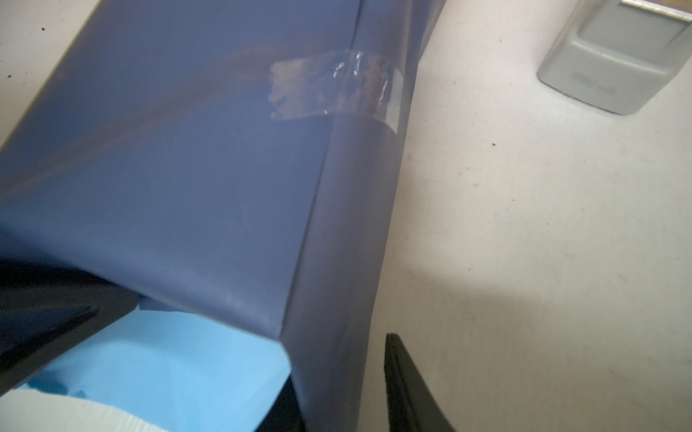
Depth-wise, pixel 462,266 or pixel 157,174: which comes first?
pixel 157,174
How far from the camera would you say pixel 605,92 is? (in mm) No need to be exact. Just the number.
125
Nearer to camera: pixel 511,26, or pixel 612,374?
pixel 612,374
